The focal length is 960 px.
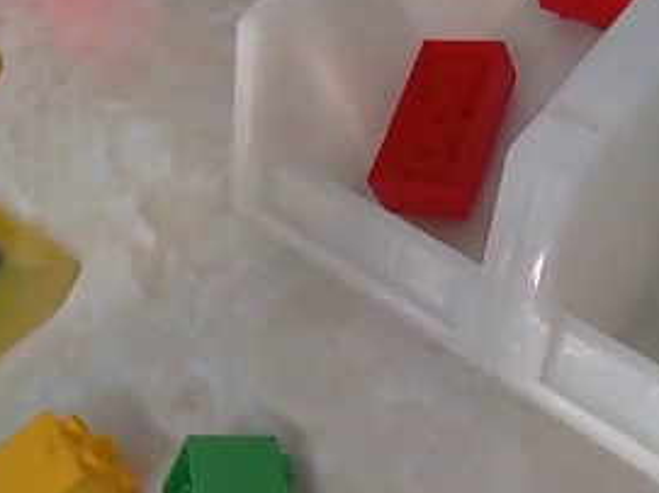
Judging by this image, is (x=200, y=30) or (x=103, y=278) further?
(x=200, y=30)

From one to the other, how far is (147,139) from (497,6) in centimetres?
15.7

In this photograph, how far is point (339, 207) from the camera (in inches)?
11.87

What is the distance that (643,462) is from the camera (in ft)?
0.754

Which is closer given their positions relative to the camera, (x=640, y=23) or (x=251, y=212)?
(x=640, y=23)

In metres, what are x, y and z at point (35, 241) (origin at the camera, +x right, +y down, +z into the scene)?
(-0.059, 0.000, 0.206)

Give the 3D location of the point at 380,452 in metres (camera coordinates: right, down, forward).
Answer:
(0.016, 0.065, 0.299)

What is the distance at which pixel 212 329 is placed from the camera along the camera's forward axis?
1.161 feet

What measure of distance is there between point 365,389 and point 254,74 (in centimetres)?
10.6

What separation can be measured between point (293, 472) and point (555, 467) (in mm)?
86

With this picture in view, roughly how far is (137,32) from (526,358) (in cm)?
28.8

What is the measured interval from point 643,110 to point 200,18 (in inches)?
10.60

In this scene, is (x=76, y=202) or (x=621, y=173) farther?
(x=76, y=202)

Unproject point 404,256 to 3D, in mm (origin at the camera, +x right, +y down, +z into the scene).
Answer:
(22, 3, 283)

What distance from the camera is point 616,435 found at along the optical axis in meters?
0.235

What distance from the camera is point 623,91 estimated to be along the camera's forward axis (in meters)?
0.237

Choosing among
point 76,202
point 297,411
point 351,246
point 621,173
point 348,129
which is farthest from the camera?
point 76,202

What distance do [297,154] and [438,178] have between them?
1.95 inches

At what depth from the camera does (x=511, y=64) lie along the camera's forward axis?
342 millimetres

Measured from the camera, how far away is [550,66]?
35.5cm

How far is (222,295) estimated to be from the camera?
361 millimetres

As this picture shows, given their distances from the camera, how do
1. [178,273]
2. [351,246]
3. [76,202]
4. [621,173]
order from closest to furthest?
[621,173], [351,246], [178,273], [76,202]

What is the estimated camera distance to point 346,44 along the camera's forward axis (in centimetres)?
33.2
